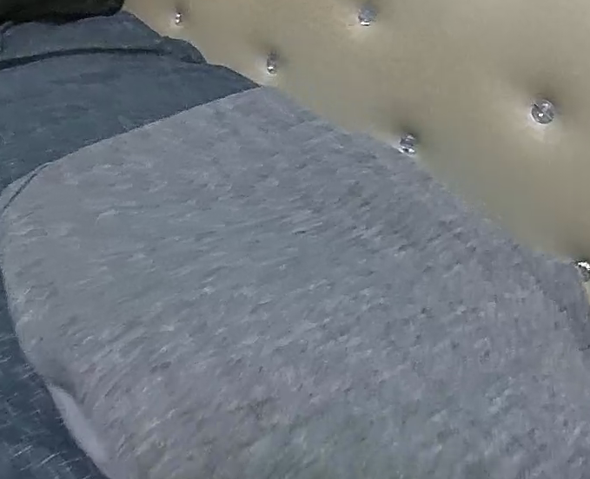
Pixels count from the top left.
Is the point at (x=240, y=336) less than 270 mm out from the lens?
yes
Is the point at (x=259, y=320) less than 400 mm out from the lens?
yes
Is the point at (x=241, y=10) less than 300 mm out from the lens?
no
Is the point at (x=577, y=50) less than 200 mm out from the lens?
no
Is the point at (x=274, y=319) less than 80 mm out from the lens?
no
Is the point at (x=293, y=286) less than 300 mm out from the lens?
yes
Length of the straight line joining the point at (x=274, y=319) and the point at (x=293, y=286)? Answer in a sentence.
As the crow flies, the point at (x=274, y=319) to the point at (x=293, y=286) is 22 mm.
At what distance from the camera does the point at (x=556, y=247) appear? Answer in a sentence.
In this image, the depth of the point at (x=556, y=247) is roughly 423 mm.
